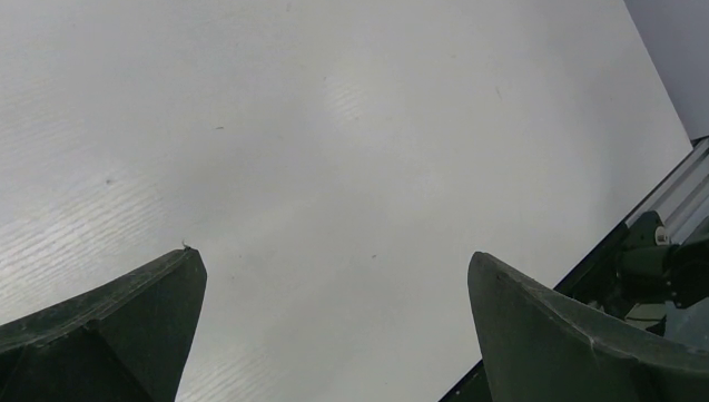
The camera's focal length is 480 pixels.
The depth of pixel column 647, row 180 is 63cm.
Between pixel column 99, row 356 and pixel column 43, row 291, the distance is 27cm.
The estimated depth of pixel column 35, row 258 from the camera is 31cm.
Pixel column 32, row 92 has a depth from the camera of 32cm.
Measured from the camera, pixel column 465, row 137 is 49cm away.
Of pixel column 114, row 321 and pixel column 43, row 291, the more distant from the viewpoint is pixel column 43, row 291.
